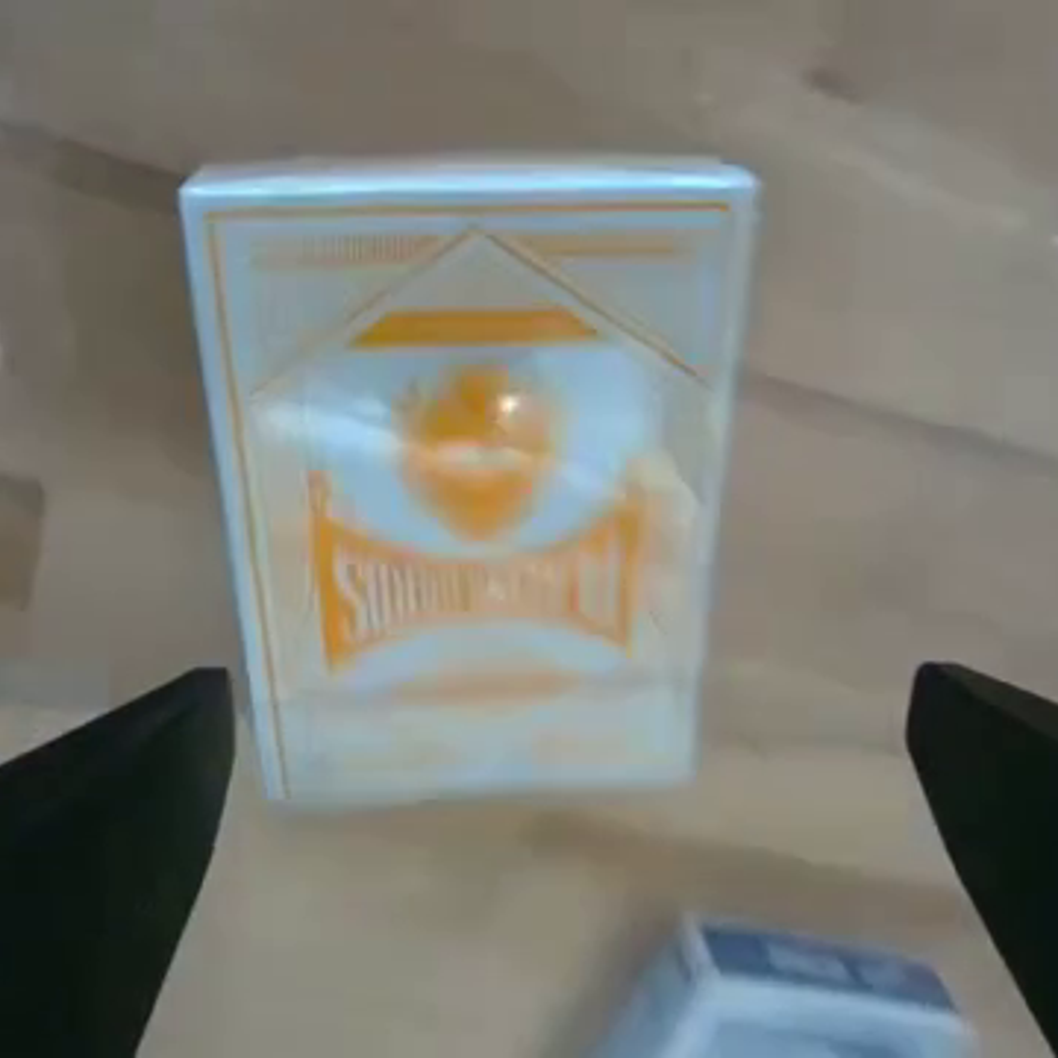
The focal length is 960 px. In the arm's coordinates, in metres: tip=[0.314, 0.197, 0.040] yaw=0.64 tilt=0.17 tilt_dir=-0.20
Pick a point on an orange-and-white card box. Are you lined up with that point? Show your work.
Orange-and-white card box: at (468, 518)
Spot straight below the gripper: (543, 586)
Offset right in the image ≈ -0.010 m
Offset up in the image ≈ 0.011 m
Image right, in the arm's axes = (cos(yaw), sin(yaw)) = (cos(0.64), sin(0.64)) = (0.802, 0.597)
Image up, in the arm's axes = (-sin(yaw), cos(yaw)) = (-0.597, 0.802)
Move = offset right × image right + offset up × image up = -0.010 × (0.802, 0.597) + 0.011 × (-0.597, 0.802) = (-0.015, 0.003) m
Target = tip + move = (0.314, 0.197) + (-0.015, 0.003) = (0.299, 0.200) m
Distance to move = √((-0.015)² + 0.003²) = 0.015 m
Lined up (within 0.02 m)? 0.015 < 0.02, so yes
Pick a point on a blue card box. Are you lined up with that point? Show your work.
Blue card box: at (794, 994)
Spot straight below the gripper: (543, 586)
Offset right in the image ≈ 0.055 m
Offset up in the image ≈ -0.103 m
Image right, in the arm's axes = (cos(yaw), sin(yaw)) = (cos(0.64), sin(0.64)) = (0.802, 0.597)
Image up, in the arm's axes = (-sin(yaw), cos(yaw)) = (-0.597, 0.802)
Move = offset right × image right + offset up × image up = 0.055 × (0.802, 0.597) + (-0.103) × (-0.597, 0.802) = (0.106, -0.050) m
Target = tip + move = (0.314, 0.197) + (0.106, -0.050) = (0.420, 0.147) m
Distance to move = √(0.106² + (-0.050)²) = 0.117 m
Lined up (within 0.02 m)? 0.117 ≥ 0.02, so no
